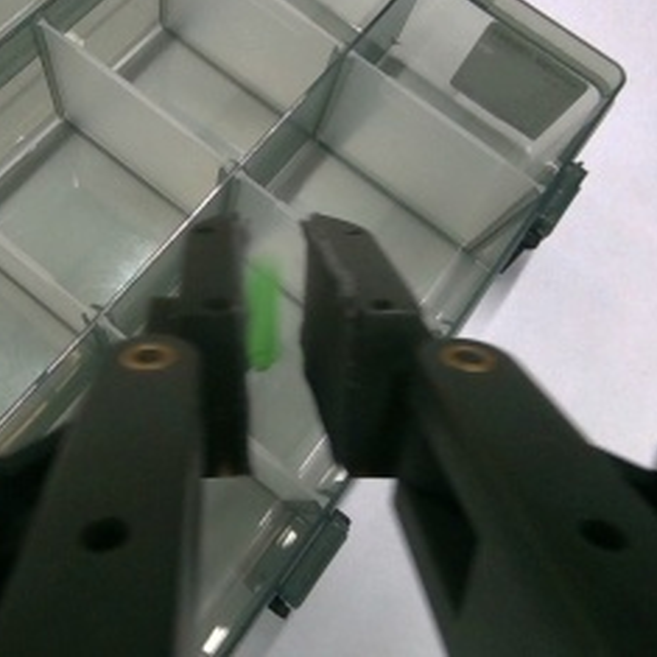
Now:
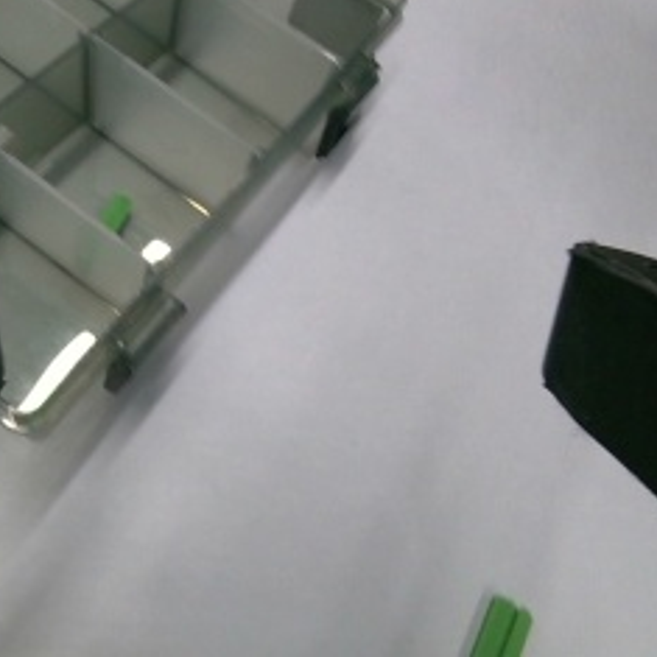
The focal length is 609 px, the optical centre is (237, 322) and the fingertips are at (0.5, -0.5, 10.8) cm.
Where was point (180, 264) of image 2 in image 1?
[349, 483]
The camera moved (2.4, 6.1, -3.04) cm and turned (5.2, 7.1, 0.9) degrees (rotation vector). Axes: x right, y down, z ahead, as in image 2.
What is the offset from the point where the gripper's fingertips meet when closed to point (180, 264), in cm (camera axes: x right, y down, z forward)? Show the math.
Match in image 1: (349, 483)
Lens distortion: small
Corrected for the turn = (349, 483) rotated by (-5.2, -7.1, -0.9) degrees = (277, 540)
Parallax in y = 540 - 264 = 276 px
Pixels from centre = 540 - 322 = 218 px
Depth = (focal length * move down - pixels from centre * move ahead) / parallax = (609 * 6.1 - 218 * (-3.04)) / 276 = (3714.9 - (-662.72)) / 276 = 4377.62 / 276 = 15.9 cm
Right of the camera = (x - centre x) * depth / focal length = (180 - 237) * 15.9 / 609 = -1.5 cm
Down from the camera = (y - centre y) * depth / focal length = (264 - 322) * 15.9 / 609 = -1.5 cm
Offset = (right, down, depth) - fingertips = (-1.5, -1.5, 15.9) - (0.5, -0.5, 10.8) = (-2.0, -1.0, 5.1) cm
Between the fingers? no
